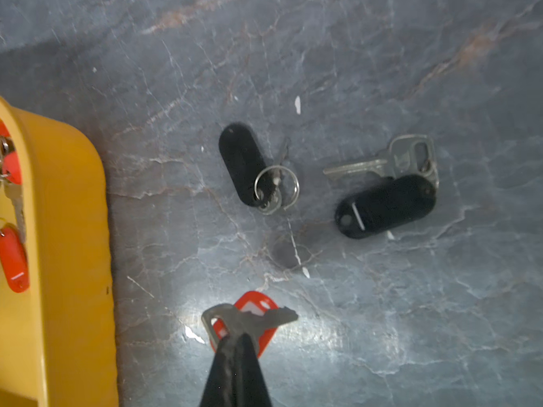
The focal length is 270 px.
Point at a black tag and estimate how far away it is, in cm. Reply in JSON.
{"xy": [238, 148], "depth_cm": 16.2}
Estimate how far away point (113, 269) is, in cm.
19.5
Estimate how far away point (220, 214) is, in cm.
17.1
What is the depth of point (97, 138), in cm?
19.4
